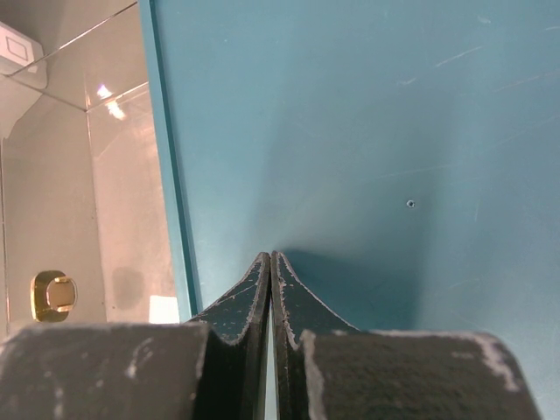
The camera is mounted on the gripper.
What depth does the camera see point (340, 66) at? 15.3 cm or so.
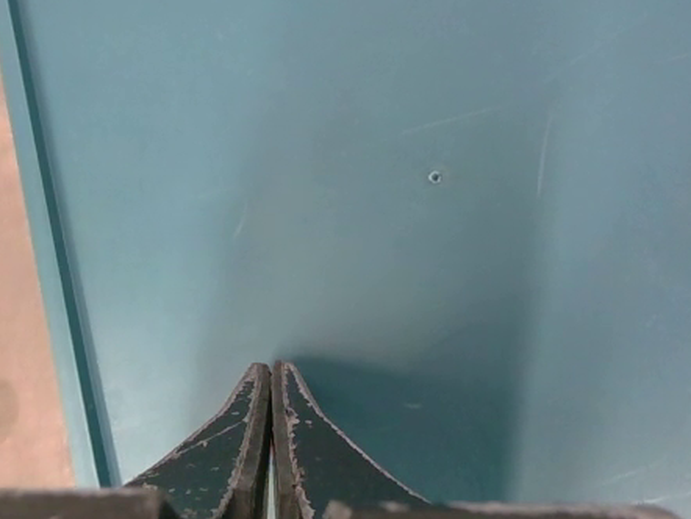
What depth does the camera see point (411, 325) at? 14.9 cm or so.
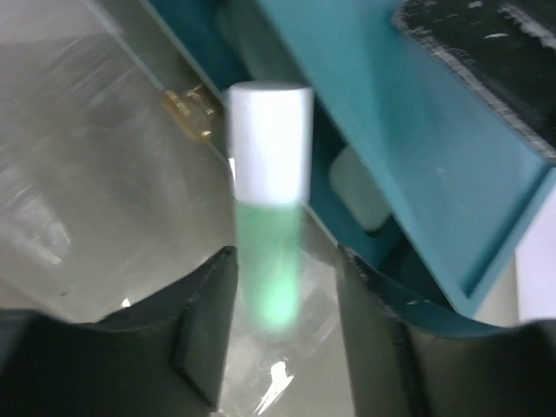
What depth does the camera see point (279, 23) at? 10.9 cm or so.
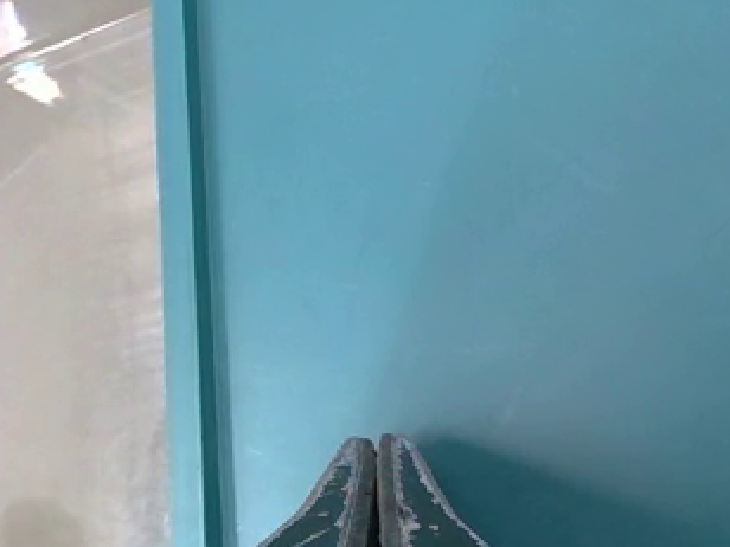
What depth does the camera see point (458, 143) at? 16.1 cm or so.
